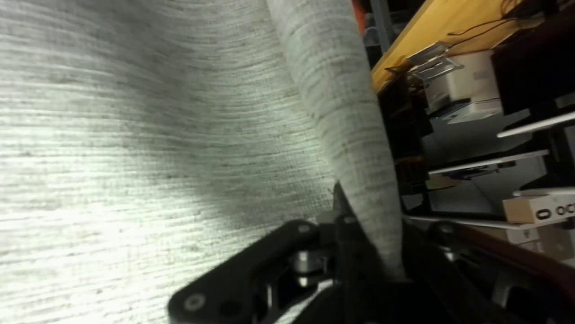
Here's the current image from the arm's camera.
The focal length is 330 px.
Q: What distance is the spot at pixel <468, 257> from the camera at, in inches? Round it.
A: 4 in
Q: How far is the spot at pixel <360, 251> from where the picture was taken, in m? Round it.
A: 0.10 m
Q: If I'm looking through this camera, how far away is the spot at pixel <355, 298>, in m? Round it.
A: 0.08 m
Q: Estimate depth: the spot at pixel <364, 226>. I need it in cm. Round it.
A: 12 cm
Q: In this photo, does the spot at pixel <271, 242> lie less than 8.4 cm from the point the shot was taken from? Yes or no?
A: no
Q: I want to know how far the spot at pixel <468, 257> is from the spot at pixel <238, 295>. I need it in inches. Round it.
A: 3 in
